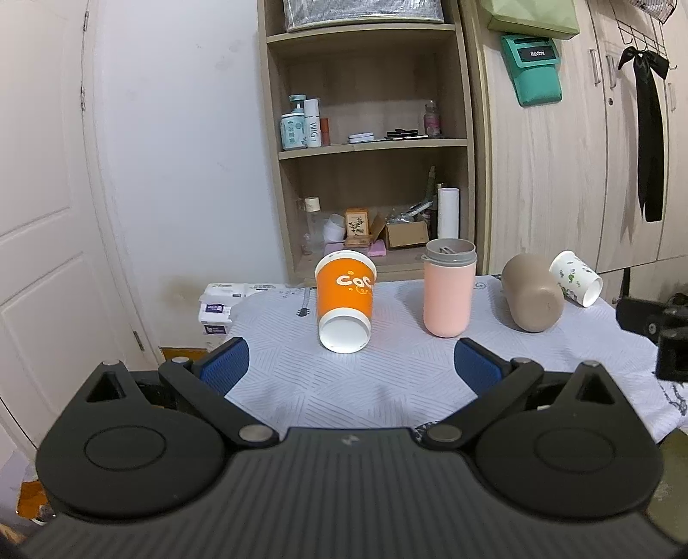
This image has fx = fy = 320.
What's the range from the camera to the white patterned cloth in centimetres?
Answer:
31.9 cm
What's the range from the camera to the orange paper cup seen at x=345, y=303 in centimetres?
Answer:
36.1 cm
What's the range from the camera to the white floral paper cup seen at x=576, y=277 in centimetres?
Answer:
38.7 cm
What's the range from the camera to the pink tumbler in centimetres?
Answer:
34.4 cm
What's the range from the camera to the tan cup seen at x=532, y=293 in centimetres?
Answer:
33.7 cm
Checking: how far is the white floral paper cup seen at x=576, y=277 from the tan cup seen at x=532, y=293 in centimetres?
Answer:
12.9 cm
